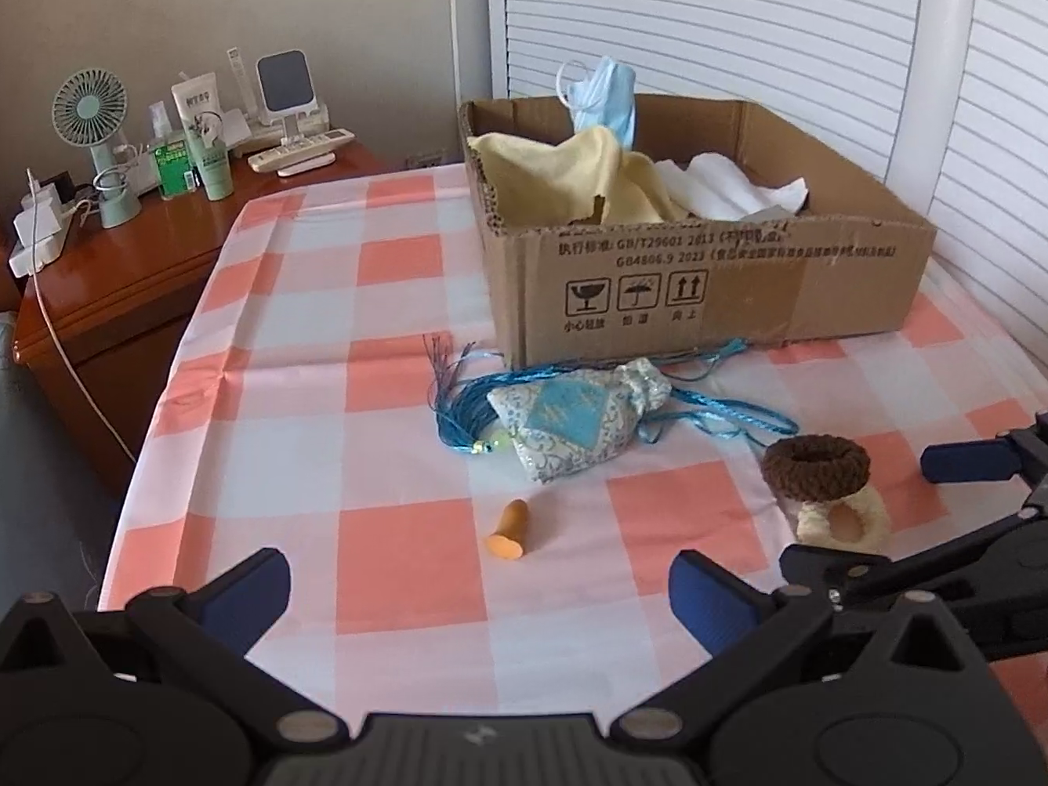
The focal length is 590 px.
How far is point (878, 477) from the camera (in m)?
0.227
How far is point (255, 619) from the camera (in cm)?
11.5
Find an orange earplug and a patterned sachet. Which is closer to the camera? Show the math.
Orange earplug: pixel (511, 531), depth ≈ 21.4 cm
Patterned sachet: pixel (576, 418), depth ≈ 23.9 cm
Compare the depths: 21.4 < 23.9
Closer to the camera: orange earplug
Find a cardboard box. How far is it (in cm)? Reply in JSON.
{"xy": [721, 281], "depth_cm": 25.5}
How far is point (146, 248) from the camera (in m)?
0.553
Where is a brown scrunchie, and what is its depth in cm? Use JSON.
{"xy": [815, 469], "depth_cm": 20.4}
